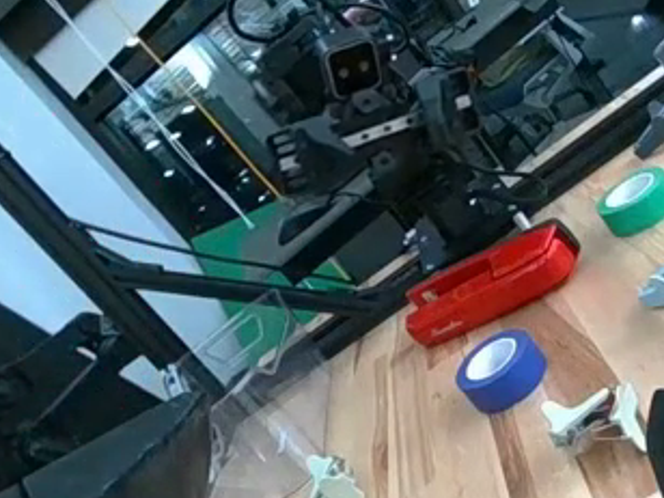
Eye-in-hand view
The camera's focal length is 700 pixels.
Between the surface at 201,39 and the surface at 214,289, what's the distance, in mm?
The distance is about 3089 millimeters.
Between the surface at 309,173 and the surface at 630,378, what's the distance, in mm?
The distance is about 301 millimeters.
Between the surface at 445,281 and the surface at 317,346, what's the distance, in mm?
The distance is about 235 millimeters.
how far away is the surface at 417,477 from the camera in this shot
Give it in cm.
The camera is 47.6 centimeters from the surface at 417,477.
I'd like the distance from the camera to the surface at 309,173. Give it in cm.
It's about 58.7 centimeters away.
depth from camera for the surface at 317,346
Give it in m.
Close to 0.826 meters.
